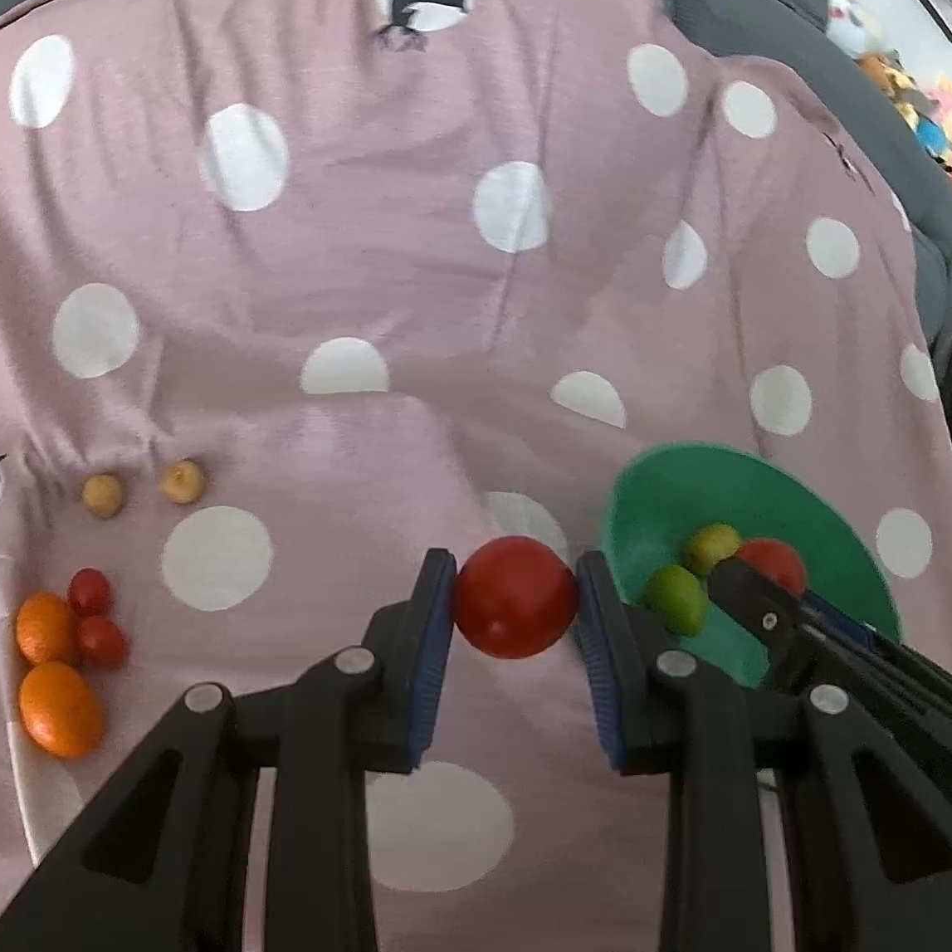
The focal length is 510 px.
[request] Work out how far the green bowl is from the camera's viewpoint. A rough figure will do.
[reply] Approximately 297 millimetres.
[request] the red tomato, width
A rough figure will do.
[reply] Approximately 28 millimetres.
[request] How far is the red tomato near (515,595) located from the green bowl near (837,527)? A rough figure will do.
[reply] Approximately 289 millimetres.
